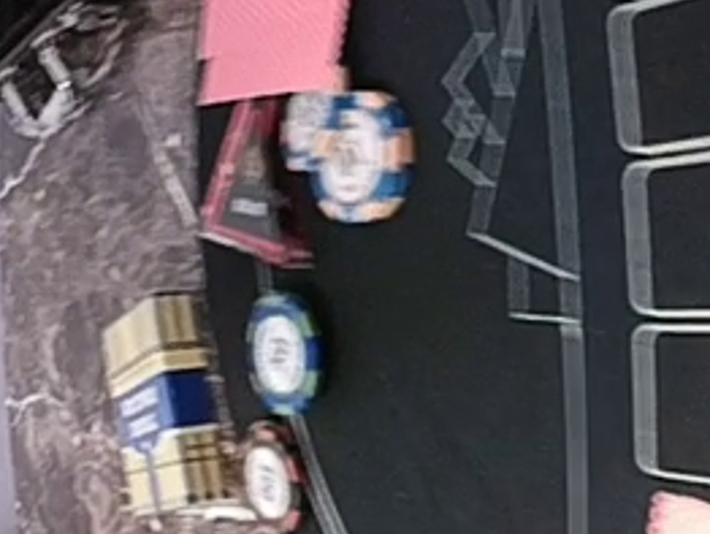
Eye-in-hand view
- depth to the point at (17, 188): 63.9 centimetres.
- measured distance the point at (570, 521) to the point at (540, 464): 1.7 centimetres.
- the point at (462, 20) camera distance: 24.2 centimetres.
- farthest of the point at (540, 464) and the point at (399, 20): The point at (399, 20).
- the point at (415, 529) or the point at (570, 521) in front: The point at (570, 521).
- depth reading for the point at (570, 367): 21.5 centimetres.
